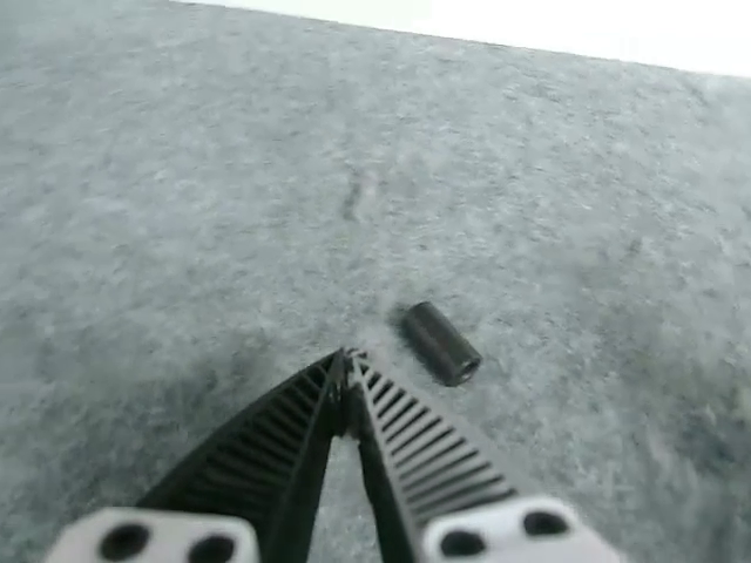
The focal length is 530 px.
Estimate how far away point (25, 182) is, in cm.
29.1
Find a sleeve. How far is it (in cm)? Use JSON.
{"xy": [441, 343], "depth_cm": 21.1}
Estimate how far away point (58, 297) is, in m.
0.240
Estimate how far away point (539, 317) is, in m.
0.237
